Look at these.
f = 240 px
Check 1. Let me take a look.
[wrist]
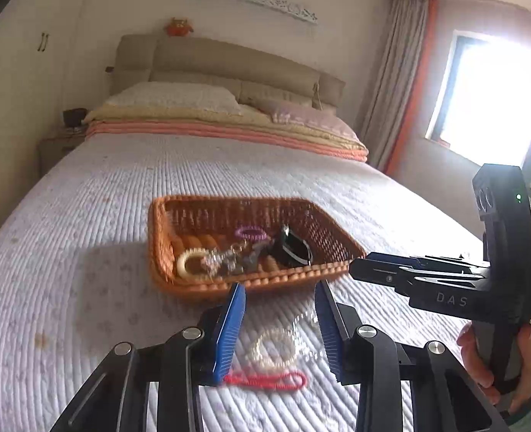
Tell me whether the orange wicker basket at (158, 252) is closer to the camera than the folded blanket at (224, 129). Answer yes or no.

yes

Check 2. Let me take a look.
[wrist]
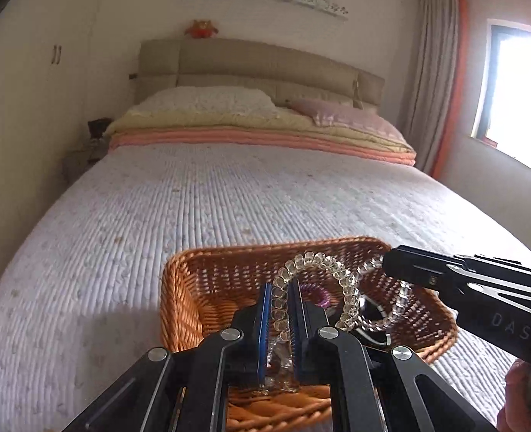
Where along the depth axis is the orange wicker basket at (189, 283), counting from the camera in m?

0.231m

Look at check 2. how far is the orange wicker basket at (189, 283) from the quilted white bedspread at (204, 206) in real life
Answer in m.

0.249m

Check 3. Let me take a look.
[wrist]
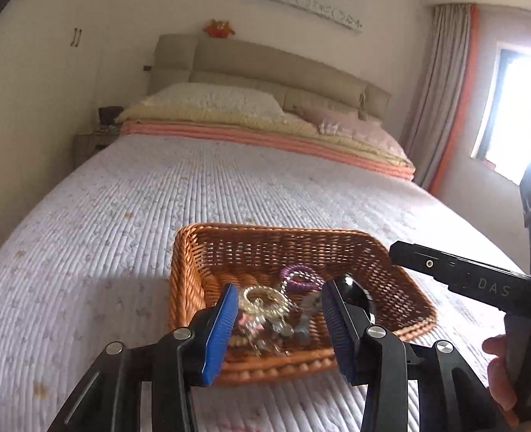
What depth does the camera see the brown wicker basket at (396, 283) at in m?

0.274m

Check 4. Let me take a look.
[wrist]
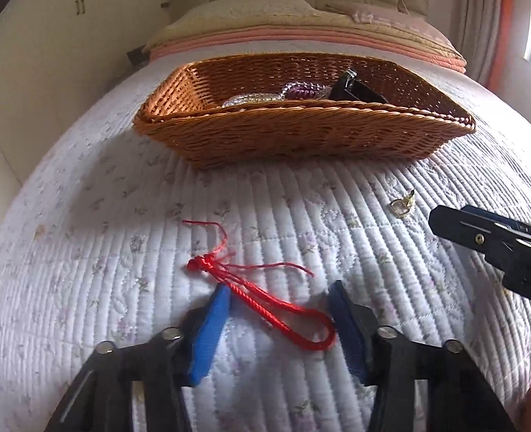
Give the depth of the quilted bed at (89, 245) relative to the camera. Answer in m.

0.145m

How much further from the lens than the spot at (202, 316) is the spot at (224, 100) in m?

0.174m

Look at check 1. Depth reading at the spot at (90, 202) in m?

0.371m

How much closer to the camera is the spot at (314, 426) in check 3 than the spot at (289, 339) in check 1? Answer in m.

0.097m

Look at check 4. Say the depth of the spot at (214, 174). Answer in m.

0.183m

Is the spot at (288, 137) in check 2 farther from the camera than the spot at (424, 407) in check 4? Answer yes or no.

yes

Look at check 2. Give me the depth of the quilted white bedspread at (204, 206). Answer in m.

0.460m

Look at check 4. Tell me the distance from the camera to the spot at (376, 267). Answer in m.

0.123m

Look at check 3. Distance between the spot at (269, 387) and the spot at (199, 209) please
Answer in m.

0.331m

